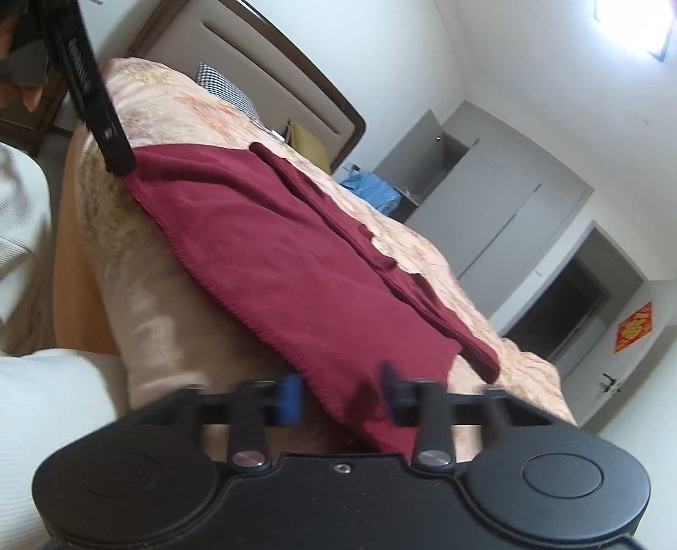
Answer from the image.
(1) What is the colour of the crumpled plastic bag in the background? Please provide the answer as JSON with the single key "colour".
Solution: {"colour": "blue"}
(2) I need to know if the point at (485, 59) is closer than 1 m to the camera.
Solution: No.
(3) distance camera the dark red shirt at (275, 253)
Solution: Approximately 0.23 m.
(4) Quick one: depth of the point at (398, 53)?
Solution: Approximately 2.12 m.
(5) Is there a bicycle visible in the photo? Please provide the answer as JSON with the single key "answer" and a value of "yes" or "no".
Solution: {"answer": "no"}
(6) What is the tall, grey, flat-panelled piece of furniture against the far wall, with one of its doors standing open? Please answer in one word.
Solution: Wardrobe
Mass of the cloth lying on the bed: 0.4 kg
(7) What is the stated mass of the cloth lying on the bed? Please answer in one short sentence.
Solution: The stated mass of the cloth is 0.4 kg.
